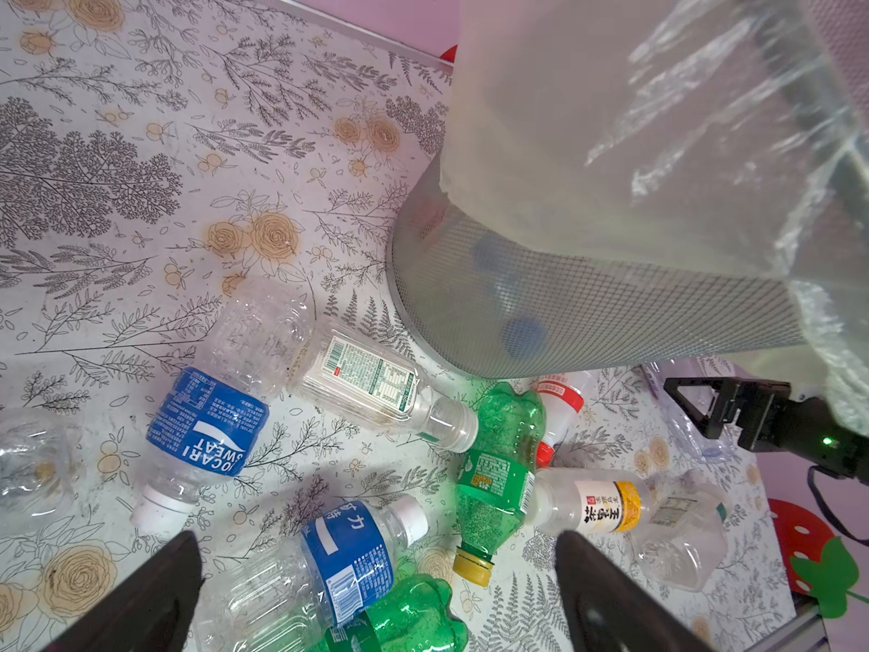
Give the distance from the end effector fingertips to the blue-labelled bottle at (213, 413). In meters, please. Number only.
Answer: 0.163
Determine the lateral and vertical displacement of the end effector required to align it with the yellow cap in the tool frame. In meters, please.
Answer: right by 0.075; down by 0.200
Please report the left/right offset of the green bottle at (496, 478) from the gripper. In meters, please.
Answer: right by 0.098
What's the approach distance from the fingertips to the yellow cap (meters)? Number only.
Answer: 0.128
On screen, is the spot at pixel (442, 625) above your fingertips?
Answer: No
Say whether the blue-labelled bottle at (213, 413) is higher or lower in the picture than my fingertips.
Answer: Higher
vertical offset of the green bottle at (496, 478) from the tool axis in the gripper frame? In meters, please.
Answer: down by 0.145
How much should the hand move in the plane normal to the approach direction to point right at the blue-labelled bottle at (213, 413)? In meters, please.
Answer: left by 0.100; down by 0.047
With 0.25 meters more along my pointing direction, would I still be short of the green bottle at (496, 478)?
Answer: No
